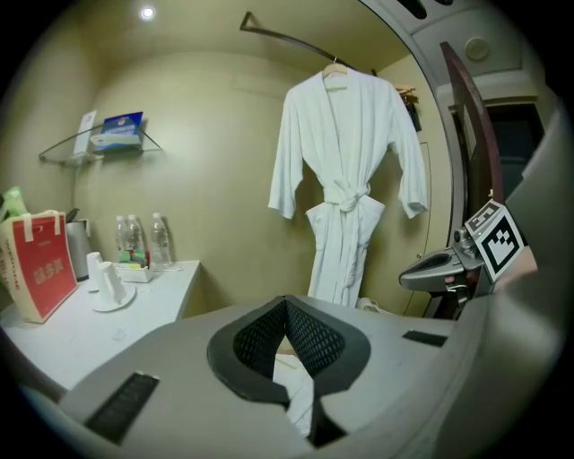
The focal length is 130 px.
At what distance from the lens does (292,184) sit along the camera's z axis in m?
0.486

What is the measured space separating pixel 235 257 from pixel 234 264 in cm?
3.1

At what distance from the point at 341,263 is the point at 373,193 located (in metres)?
0.565

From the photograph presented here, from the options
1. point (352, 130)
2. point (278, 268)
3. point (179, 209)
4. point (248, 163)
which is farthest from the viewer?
point (278, 268)

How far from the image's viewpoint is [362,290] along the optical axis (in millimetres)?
793

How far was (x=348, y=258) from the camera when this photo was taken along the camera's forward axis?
0.412 m

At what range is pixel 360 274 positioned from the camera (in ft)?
1.519

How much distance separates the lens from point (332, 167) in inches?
16.86

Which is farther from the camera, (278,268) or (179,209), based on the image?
(278,268)

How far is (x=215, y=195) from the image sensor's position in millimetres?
526

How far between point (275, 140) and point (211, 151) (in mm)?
305

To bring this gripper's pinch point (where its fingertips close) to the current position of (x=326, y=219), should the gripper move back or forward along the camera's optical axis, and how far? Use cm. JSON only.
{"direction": "forward", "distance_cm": 33.7}

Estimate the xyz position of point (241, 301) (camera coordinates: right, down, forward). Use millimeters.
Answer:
(-227, 380, 629)

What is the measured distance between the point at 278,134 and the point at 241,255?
615 millimetres

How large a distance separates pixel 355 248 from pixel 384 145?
1.217ft

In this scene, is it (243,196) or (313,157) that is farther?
(243,196)

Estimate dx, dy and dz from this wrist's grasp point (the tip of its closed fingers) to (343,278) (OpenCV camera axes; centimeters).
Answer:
(18.8, 11.8, 31.2)

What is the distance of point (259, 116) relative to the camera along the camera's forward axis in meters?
0.544

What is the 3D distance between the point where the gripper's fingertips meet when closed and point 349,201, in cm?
36.4

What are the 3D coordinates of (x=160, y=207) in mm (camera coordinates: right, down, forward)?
(-513, -84, 438)

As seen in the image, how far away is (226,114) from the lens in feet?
1.585

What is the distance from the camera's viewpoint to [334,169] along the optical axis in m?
0.426

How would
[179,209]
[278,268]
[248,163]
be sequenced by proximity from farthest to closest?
[278,268], [248,163], [179,209]

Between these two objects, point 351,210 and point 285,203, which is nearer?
point 351,210

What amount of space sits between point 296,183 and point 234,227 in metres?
0.323

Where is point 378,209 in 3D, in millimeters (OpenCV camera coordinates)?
(293, -59, 376)

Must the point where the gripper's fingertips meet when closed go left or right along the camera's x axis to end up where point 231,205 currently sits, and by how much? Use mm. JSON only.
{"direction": "left", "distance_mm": 241}
